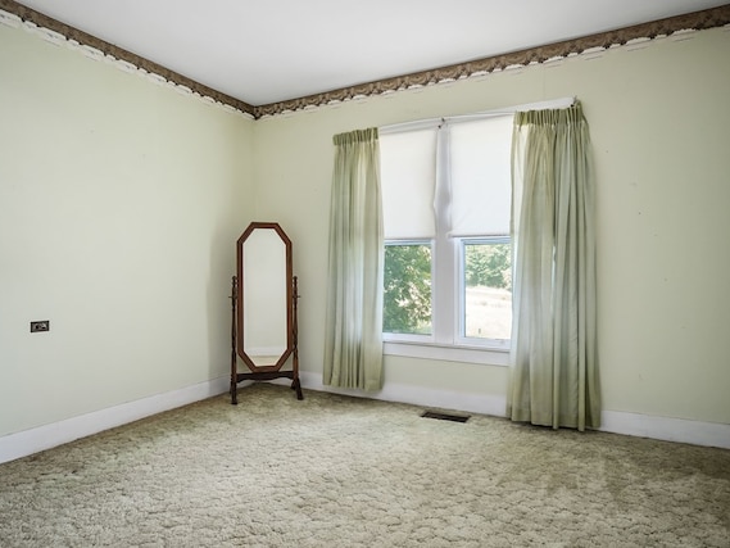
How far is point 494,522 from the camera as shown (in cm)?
220

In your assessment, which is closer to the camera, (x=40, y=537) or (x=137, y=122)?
(x=40, y=537)

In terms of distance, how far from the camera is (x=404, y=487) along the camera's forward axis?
8.44 ft

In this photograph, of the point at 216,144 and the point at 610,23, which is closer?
the point at 610,23

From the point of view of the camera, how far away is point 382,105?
424cm

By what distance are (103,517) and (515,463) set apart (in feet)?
7.36

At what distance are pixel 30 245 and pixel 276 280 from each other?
1932mm

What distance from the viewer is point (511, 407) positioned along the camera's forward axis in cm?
363

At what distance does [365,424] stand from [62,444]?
208cm

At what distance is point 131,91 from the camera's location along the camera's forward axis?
12.0 feet

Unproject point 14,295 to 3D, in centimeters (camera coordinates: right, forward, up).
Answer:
(-220, 295, -14)

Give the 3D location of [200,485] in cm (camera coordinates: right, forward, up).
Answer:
(-90, 258, -116)

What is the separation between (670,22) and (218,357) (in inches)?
174

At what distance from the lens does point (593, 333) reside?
336 centimetres

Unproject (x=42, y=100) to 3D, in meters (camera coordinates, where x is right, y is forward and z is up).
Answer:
(-2.13, 3.11, 1.14)

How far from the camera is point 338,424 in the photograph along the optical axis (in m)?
3.61

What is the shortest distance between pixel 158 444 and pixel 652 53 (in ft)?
14.0

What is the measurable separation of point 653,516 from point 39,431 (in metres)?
3.58

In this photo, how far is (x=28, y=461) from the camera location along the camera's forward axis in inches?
114

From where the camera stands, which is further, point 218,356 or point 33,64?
point 218,356

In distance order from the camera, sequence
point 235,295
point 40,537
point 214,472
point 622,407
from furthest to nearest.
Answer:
point 235,295 > point 622,407 > point 214,472 > point 40,537

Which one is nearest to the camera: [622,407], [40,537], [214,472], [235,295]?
[40,537]

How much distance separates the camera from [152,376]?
382 cm
